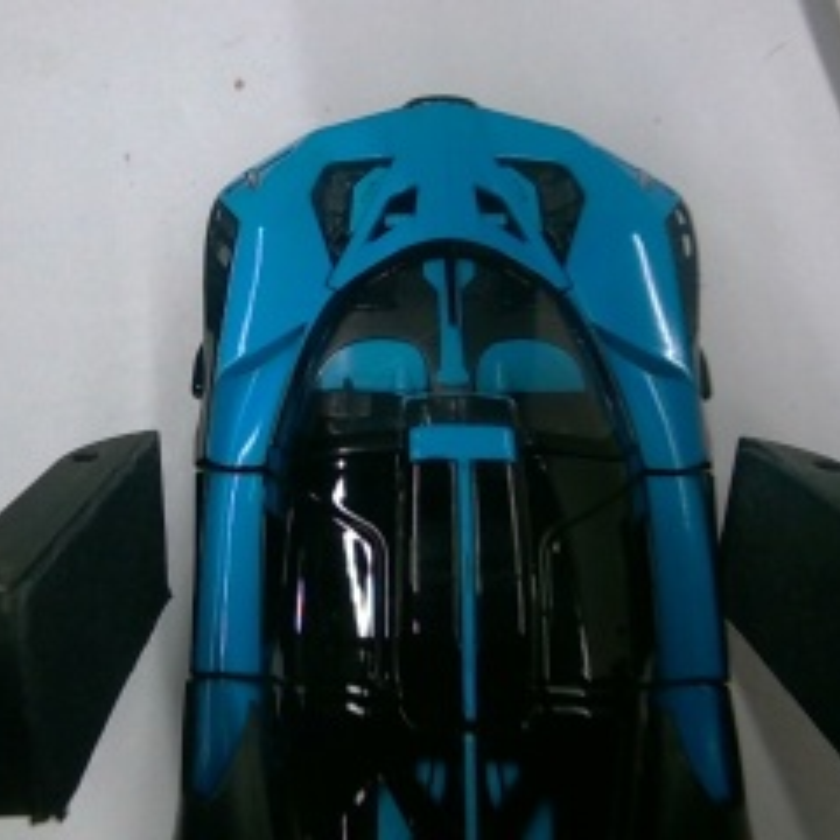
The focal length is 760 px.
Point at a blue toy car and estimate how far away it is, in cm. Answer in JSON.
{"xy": [456, 684], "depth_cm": 7.0}
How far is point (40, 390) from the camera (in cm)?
12.5
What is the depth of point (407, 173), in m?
0.108
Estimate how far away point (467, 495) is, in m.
0.076
